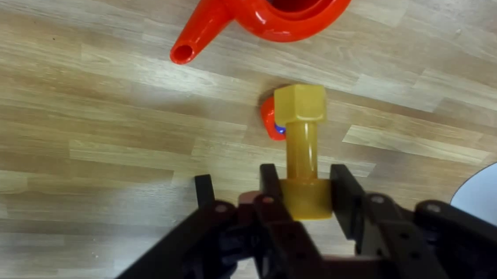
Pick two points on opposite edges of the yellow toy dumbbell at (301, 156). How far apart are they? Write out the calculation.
Actual span ≈ 6.7 cm
Opposite edges: (297, 84), (306, 220)
Span in pixels = √((306 − 297)² + (220 − 84)²) = 136 px
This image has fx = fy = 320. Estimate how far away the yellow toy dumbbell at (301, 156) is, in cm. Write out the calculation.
Distance from the camera = focal length × actual span ÷ span in pixels = 320 × 6.7 ÷ 136 = 15.8 cm
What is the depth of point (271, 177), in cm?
15.0
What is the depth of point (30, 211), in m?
0.38
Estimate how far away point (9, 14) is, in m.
0.25
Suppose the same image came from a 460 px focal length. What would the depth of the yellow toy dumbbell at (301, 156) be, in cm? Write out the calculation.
Distance from the camera = focal length × actual span ÷ span in pixels = 460 × 6.7 ÷ 136 = 22.7 cm
